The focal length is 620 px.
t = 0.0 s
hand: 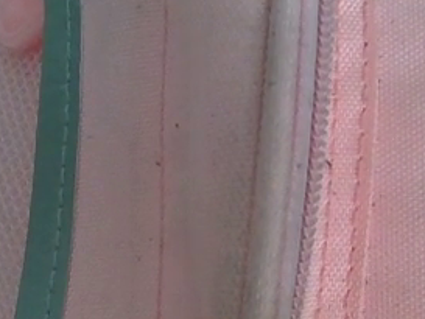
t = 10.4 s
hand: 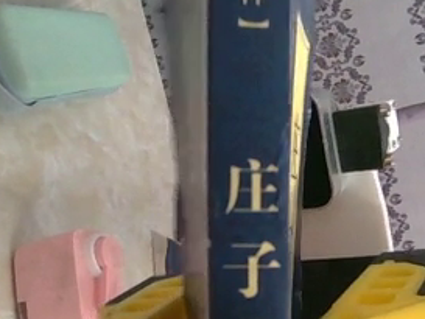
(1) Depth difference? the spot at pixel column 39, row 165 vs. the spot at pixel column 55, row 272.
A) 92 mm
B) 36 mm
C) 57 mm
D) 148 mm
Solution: A) 92 mm
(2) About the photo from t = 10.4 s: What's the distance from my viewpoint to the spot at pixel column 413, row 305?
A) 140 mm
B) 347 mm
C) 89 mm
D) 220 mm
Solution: A) 140 mm
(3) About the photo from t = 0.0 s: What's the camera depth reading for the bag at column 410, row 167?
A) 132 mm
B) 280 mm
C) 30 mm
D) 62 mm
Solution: A) 132 mm
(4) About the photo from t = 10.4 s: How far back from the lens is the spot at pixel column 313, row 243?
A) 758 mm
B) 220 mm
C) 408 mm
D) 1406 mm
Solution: B) 220 mm
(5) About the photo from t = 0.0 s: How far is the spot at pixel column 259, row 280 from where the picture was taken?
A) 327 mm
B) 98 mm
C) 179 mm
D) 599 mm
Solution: B) 98 mm
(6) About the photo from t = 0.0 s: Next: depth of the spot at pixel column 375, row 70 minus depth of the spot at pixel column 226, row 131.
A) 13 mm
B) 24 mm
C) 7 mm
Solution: B) 24 mm
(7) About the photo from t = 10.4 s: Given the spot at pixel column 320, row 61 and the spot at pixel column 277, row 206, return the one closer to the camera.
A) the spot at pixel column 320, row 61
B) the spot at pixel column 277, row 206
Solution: B) the spot at pixel column 277, row 206
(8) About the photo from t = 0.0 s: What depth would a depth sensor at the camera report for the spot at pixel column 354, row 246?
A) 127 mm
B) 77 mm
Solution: A) 127 mm
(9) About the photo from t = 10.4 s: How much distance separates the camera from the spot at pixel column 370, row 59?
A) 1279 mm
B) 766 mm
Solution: B) 766 mm
